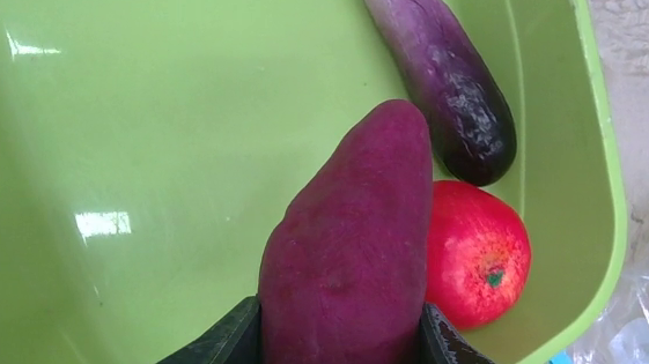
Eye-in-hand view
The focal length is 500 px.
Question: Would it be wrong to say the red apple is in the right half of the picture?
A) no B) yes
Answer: A

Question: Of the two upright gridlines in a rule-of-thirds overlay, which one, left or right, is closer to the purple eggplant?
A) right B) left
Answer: A

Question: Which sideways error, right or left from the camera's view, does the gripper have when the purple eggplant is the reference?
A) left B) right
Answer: A

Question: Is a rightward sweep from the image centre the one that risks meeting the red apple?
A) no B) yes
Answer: B

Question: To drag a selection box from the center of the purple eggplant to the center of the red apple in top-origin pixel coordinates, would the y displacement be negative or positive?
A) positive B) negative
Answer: A

